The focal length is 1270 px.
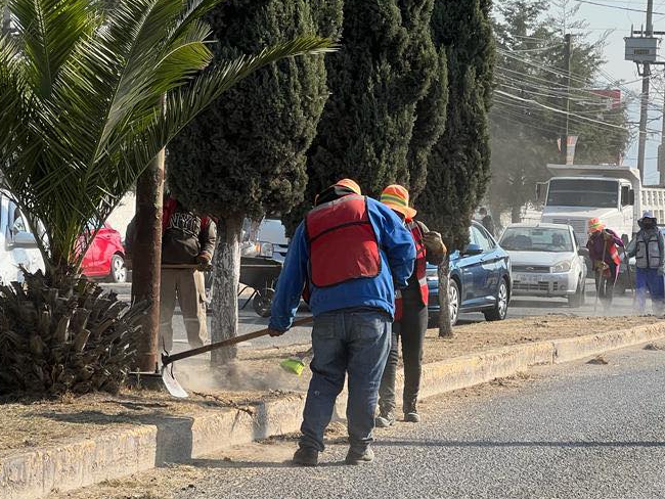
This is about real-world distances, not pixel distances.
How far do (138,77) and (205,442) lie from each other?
8.04 feet

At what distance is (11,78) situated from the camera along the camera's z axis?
27.5ft

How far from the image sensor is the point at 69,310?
821 centimetres

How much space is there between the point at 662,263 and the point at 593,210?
13.5 meters

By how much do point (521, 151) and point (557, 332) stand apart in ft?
148

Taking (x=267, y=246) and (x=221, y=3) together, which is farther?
(x=267, y=246)

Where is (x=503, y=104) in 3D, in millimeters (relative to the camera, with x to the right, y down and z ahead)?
(8031, -6785, 59227)

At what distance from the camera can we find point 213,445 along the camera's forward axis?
8.25 m

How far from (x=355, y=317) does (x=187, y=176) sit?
3.20m

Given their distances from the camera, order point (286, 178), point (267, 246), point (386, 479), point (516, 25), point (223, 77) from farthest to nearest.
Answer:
point (516, 25), point (267, 246), point (286, 178), point (223, 77), point (386, 479)

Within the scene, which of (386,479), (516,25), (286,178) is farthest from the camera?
(516,25)

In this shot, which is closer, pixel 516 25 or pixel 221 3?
pixel 221 3

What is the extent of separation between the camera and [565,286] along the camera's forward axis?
25.0m

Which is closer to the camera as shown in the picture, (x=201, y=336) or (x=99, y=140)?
(x=99, y=140)

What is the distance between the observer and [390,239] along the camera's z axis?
26.5ft

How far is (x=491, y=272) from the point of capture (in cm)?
1935

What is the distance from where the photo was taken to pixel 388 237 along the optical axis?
8063 mm

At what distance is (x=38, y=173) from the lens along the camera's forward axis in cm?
860

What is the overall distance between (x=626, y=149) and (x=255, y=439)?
6712 centimetres

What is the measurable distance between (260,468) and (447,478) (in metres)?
1.13

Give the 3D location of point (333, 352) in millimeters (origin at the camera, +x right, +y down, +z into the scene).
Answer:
(4, 640, 7949)

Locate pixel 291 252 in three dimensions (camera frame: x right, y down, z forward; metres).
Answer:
(-0.26, 0.02, 8.06)

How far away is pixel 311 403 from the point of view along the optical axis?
26.1ft
